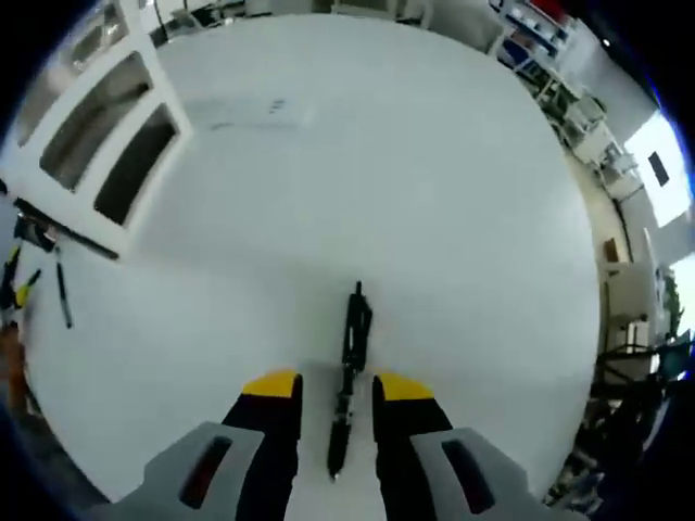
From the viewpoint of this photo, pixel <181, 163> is 17 centimeters away.
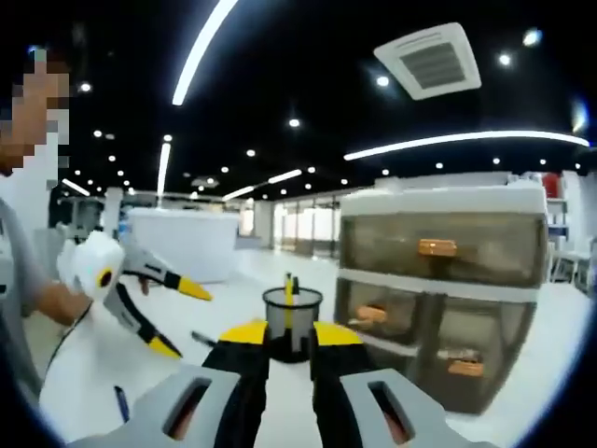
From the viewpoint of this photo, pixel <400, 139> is 288 centimeters away.
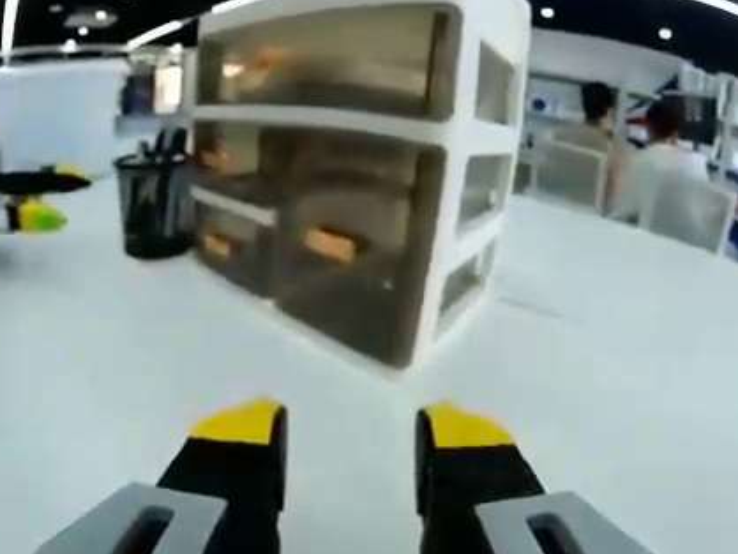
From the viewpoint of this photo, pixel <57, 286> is 25 centimeters away.
